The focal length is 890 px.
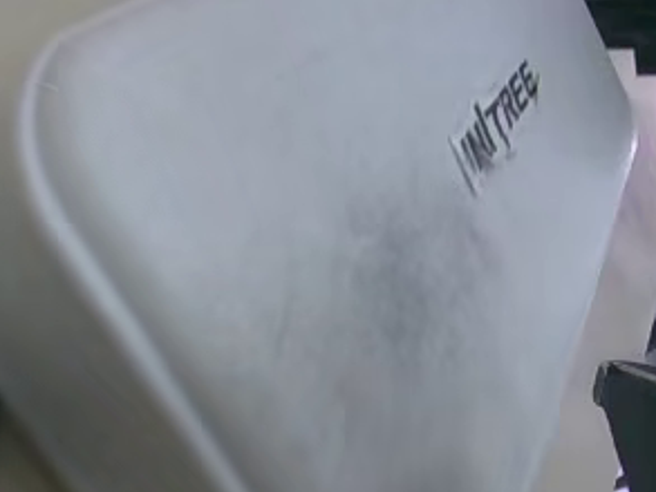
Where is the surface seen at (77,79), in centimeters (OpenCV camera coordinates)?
(-2.2, -1.5, 7.9)

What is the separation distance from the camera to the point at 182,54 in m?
0.091

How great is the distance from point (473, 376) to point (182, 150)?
5.2cm

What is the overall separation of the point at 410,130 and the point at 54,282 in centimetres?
6.2

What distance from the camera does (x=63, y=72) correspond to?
0.078m

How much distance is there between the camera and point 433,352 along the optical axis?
4.31 inches

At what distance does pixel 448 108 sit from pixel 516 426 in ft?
0.156

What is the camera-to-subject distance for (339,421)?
0.089 metres

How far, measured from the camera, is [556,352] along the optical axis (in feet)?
0.465

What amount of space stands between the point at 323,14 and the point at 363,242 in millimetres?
32

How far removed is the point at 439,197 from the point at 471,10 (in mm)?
49

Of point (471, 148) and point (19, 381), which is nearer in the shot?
point (19, 381)

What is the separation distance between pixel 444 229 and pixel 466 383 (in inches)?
0.85

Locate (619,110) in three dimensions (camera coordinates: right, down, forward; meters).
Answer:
(0.064, -0.030, 0.212)

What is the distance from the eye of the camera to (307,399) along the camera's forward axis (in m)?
0.086

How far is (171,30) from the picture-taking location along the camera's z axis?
0.300 feet

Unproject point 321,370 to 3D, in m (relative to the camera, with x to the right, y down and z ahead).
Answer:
(-0.001, 0.013, 0.089)

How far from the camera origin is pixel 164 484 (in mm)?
80

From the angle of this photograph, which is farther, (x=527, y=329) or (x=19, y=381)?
(x=527, y=329)

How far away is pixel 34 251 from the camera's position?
77mm
